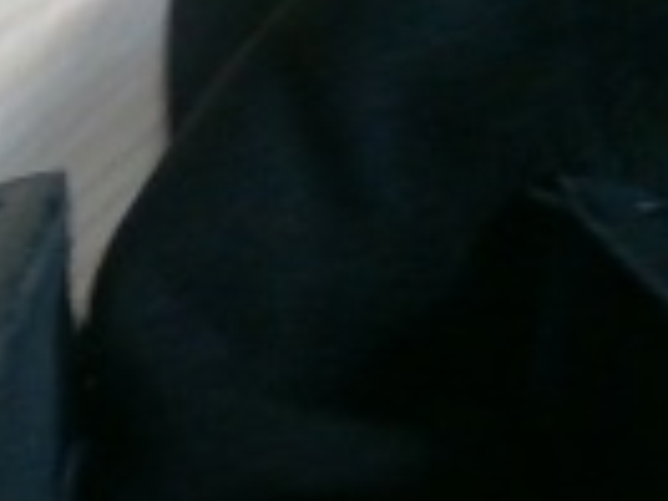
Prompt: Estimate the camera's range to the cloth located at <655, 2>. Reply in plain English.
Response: Somewhere near 13.0 centimetres.

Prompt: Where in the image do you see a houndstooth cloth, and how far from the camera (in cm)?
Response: No houndstooth cloth in view, so I can't say.

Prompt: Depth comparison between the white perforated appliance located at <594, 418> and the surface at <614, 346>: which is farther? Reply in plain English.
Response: I don't see the white perforated appliance anywhere in the frame.

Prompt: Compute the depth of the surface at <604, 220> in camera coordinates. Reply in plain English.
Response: The depth is 9.8 centimetres.

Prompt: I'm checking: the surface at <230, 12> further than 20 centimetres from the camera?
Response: No.

